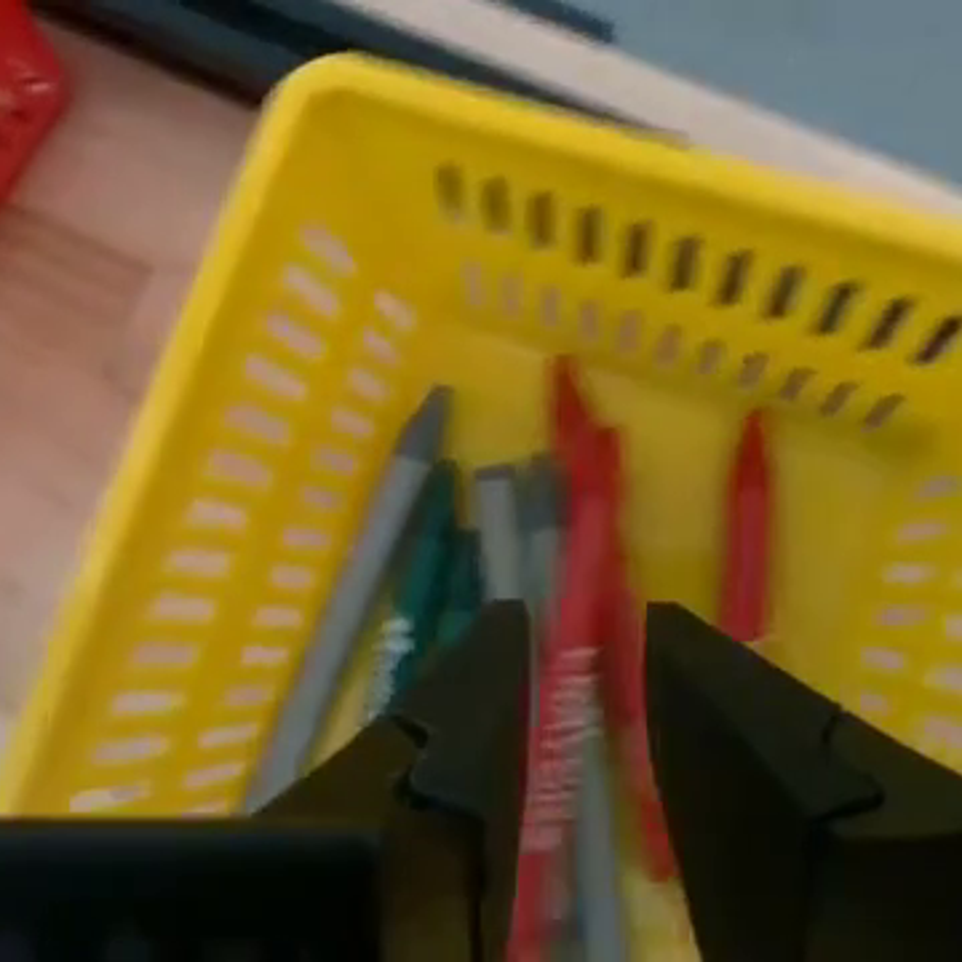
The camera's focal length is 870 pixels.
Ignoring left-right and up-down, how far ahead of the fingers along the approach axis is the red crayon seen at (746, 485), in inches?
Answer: 1.7 in or so.
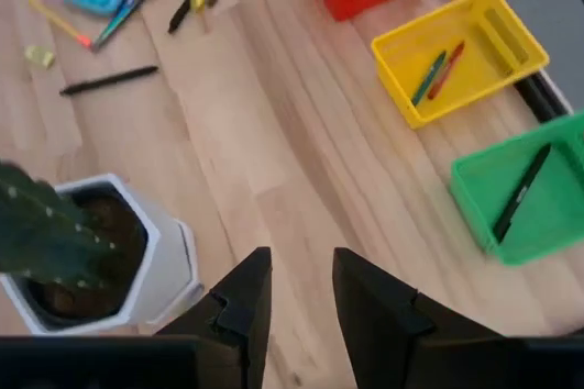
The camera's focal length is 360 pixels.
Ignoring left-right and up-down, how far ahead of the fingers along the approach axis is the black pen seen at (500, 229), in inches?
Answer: 10.0 in or so.
